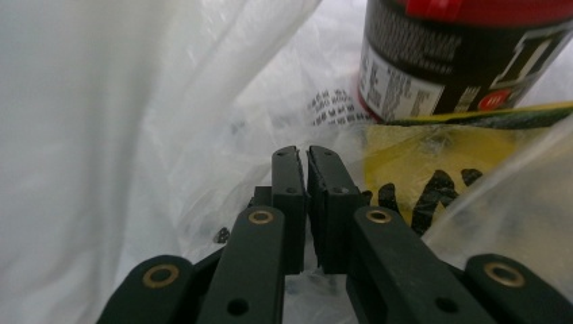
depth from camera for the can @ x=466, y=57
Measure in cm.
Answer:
9.5 cm
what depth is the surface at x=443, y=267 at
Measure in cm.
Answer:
5.4 cm
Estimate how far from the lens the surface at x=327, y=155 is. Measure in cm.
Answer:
10.0 cm
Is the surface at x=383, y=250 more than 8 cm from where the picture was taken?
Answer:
no
